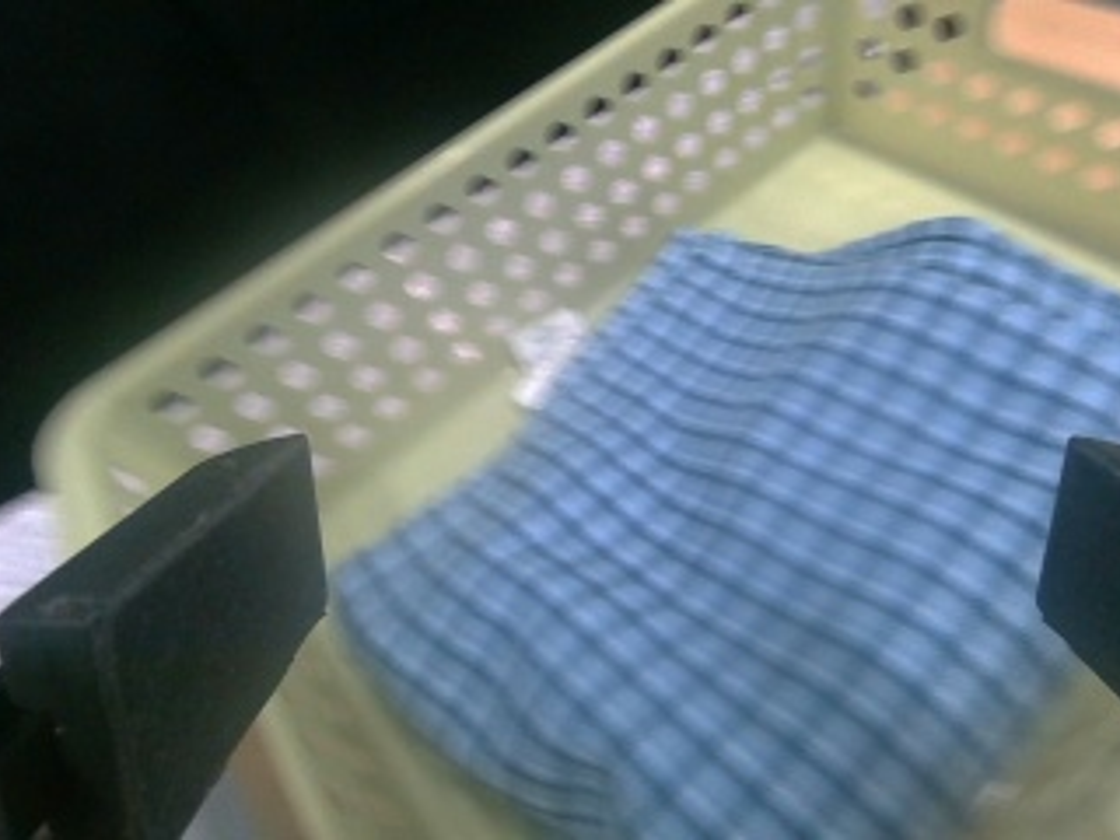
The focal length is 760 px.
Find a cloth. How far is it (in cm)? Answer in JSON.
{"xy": [698, 624], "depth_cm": 16.5}
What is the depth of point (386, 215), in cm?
21.2
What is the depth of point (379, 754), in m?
0.20
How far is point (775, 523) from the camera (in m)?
0.17
